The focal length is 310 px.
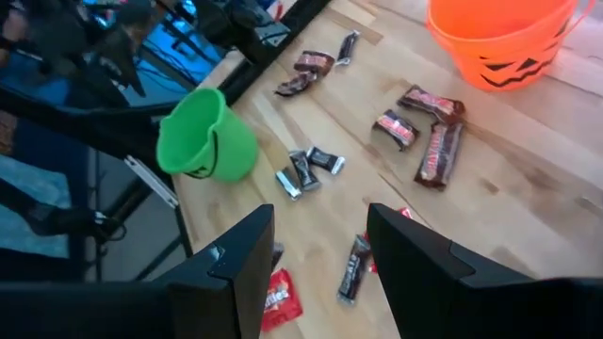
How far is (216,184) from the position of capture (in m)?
0.643

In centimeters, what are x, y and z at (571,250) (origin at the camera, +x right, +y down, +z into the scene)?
(26.6, 8.1, 29.8)

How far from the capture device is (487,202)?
0.354 meters

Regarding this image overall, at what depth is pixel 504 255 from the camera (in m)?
0.326

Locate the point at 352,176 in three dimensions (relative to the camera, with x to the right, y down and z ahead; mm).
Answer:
(79, 12, 467)

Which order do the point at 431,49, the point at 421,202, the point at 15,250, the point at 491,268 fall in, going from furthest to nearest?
the point at 15,250, the point at 431,49, the point at 421,202, the point at 491,268

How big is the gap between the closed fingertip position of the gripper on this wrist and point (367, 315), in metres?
0.324

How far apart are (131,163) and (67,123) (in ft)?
0.475

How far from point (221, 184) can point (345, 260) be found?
321 mm

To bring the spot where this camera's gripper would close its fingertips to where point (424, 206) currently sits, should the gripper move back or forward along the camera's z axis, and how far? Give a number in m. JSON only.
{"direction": "forward", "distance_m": 0.283}

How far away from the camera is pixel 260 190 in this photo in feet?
1.847

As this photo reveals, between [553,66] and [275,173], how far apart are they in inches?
16.42

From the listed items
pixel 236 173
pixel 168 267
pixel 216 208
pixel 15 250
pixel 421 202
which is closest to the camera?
pixel 421 202

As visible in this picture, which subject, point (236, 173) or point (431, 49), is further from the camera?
point (236, 173)

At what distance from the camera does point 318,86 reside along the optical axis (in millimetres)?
584

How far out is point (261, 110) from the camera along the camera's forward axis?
0.653 meters

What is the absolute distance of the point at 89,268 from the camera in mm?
2518

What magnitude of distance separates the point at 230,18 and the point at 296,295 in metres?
0.521

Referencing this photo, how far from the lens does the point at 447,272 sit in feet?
0.206

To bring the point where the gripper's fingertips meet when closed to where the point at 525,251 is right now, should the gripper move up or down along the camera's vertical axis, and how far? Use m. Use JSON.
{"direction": "down", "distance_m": 0.069}

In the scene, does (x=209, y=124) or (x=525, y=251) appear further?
(x=209, y=124)

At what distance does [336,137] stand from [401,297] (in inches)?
17.36

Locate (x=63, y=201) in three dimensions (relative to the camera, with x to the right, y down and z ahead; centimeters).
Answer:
(-220.2, 30.1, 282.3)

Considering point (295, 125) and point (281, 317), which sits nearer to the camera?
point (281, 317)

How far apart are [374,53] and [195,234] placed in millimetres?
486

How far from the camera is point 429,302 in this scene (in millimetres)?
70

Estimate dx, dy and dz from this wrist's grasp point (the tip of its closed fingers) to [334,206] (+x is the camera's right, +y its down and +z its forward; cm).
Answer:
(4.0, 3.9, 35.6)
